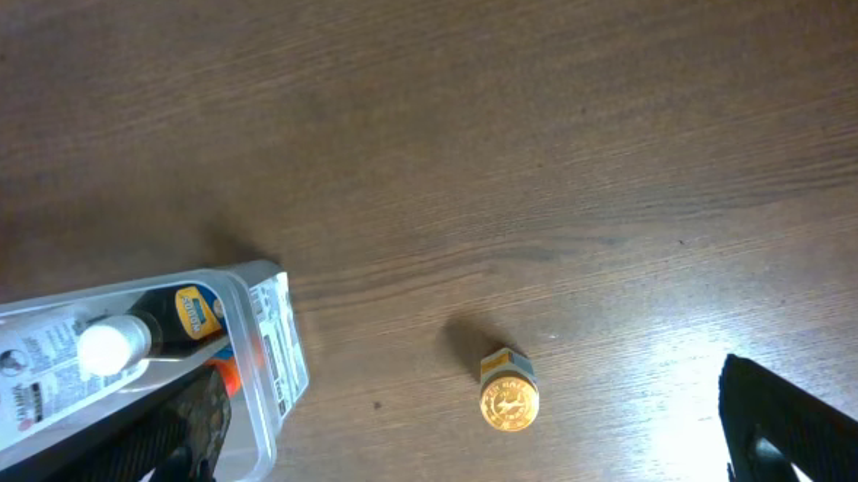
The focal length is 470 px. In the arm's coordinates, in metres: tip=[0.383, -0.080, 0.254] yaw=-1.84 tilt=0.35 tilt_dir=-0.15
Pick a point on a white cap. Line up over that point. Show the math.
White cap: at (114, 344)
Where the gripper would land: (471, 238)
Offset right in the picture ≈ -0.194 m
Offset up in the picture ≈ -0.048 m
Picture right, in the arm's axes = (cos(yaw), sin(yaw)) = (cos(-1.84), sin(-1.84)) = (-0.266, -0.964)
Picture up, in the arm's axes = (-sin(yaw), cos(yaw)) = (0.964, -0.266)
Move = offset right × picture right + offset up × picture up = -0.194 × (-0.266, -0.964) + (-0.048) × (0.964, -0.266) = (0.005, 0.200) m
Goal = tip + move = (0.383, -0.080) + (0.005, 0.200) = (0.388, 0.120) m
Length of the move = √(0.005² + 0.200²) = 0.200 m
Already lined up (within 0.02 m)? 0.200 ≥ 0.02, so no
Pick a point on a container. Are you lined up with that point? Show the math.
Container: at (246, 284)
Where the gripper would land: (471, 238)
Offset right in the picture ≈ -0.135 m
Offset up in the picture ≈ -0.021 m
Picture right, in the arm's axes = (cos(yaw), sin(yaw)) = (cos(-1.84), sin(-1.84)) = (-0.266, -0.964)
Picture up, in the arm's axes = (-sin(yaw), cos(yaw)) = (0.964, -0.266)
Move = offset right × picture right + offset up × picture up = -0.135 × (-0.266, -0.964) + (-0.021) × (0.964, -0.266) = (0.016, 0.136) m
Goal = tip + move = (0.383, -0.080) + (0.016, 0.136) = (0.399, 0.056) m
Length of the move = √(0.016² + 0.136²) = 0.137 m
Lined up (within 0.02 m)? 0.137 ≥ 0.02, so no
